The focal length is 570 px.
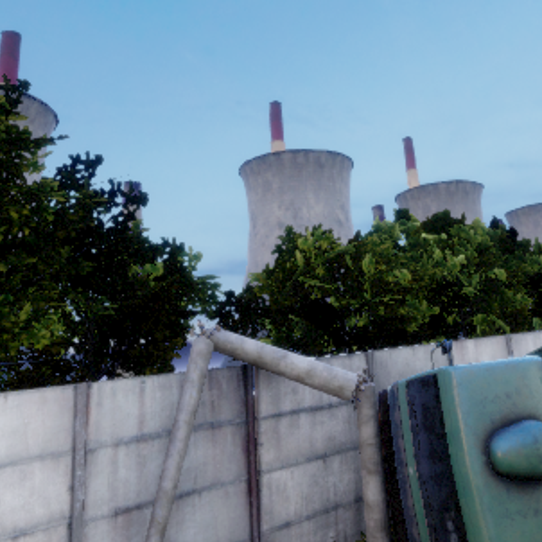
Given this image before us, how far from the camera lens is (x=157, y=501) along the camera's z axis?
33.0 ft

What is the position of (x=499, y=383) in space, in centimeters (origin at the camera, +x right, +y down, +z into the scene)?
(376, 180, 926)

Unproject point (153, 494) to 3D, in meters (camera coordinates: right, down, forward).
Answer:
(-1.66, 3.37, 10.38)

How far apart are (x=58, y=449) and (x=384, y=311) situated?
8734 mm

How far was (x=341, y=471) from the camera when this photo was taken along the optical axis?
485 inches

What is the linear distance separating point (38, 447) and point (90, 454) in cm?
72

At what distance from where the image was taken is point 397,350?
1364 cm

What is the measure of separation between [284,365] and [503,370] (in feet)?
12.9

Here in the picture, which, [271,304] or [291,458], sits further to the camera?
[271,304]

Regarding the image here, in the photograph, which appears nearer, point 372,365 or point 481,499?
point 481,499

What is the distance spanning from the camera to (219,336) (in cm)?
1116

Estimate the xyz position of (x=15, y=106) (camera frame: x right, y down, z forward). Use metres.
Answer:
(-5.17, -3.52, 12.76)

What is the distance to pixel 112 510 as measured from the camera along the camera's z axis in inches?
395

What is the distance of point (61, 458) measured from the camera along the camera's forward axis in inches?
387

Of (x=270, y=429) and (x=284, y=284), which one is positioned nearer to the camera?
(x=270, y=429)

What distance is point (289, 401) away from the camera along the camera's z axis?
11.8m

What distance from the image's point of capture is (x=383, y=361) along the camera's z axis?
13.4 meters

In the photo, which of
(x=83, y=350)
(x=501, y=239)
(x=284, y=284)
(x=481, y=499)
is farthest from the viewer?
(x=501, y=239)

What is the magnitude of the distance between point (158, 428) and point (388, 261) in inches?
318

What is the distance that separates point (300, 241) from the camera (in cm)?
1588

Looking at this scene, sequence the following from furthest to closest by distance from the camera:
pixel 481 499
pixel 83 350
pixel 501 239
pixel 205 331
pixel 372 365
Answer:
pixel 501 239 > pixel 83 350 > pixel 372 365 > pixel 205 331 > pixel 481 499

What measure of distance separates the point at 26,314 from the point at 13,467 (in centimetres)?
329

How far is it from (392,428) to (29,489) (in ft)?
18.6
